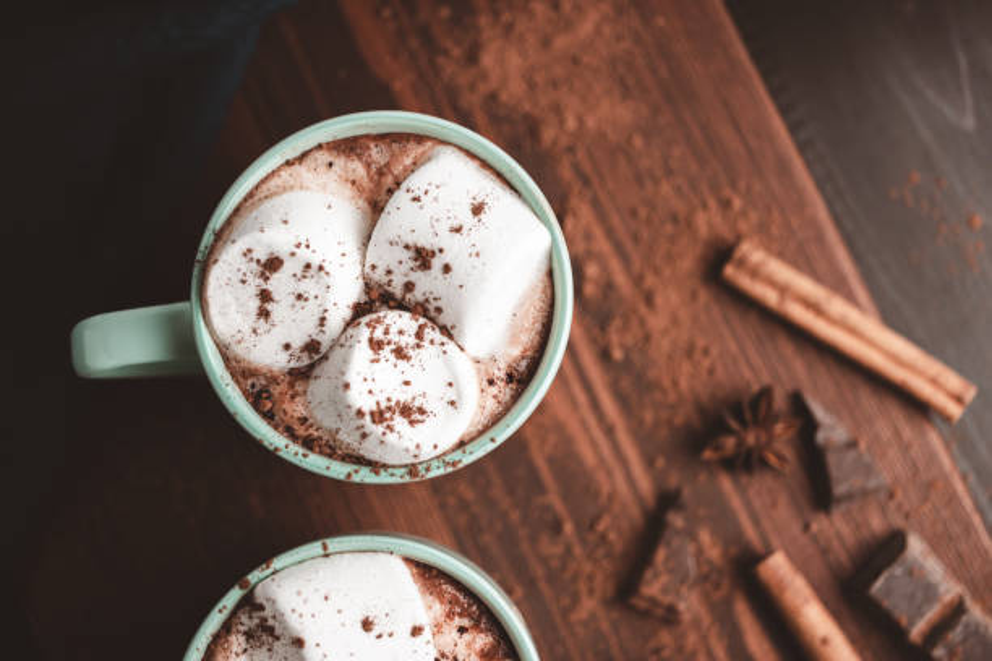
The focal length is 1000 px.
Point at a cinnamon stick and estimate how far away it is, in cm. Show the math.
Location: (846, 328)
Edge pixels: (733, 256), (966, 405)
Apparent span = sqrt((966 - 733)**2 + (405 - 256)**2) = 277 px
Actual span ~ 8.2 cm
Distance = focal length * actual span / apparent span = 1000 * 8.2 / 277 = 29.6 cm
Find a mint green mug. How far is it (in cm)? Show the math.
Location: (198, 349)
Edge pixels: (76, 363), (568, 251)
Apparent span = sqrt((568 - 76)**2 + (363 - 251)**2) = 505 px
Actual span ~ 11.1 cm
Distance = focal length * actual span / apparent span = 1000 * 11.1 / 505 = 22.0 cm
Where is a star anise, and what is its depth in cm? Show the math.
Location: (754, 434)
Edge pixels: (707, 460), (786, 415)
Apparent span = sqrt((786 - 707)**2 + (460 - 415)**2) = 91 px
Actual span ~ 2.6 cm
Distance = focal length * actual span / apparent span = 1000 * 2.6 / 91 = 28.6 cm
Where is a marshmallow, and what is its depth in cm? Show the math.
Location: (459, 250)
Edge pixels: (415, 170), (511, 344)
Apparent span = sqrt((511 - 415)**2 + (344 - 170)**2) = 199 px
Actual span ~ 4.2 cm
Distance = focal length * actual span / apparent span = 1000 * 4.2 / 199 = 21.1 cm
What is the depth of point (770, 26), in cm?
31.8
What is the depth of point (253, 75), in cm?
28.5
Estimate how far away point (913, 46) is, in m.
0.323
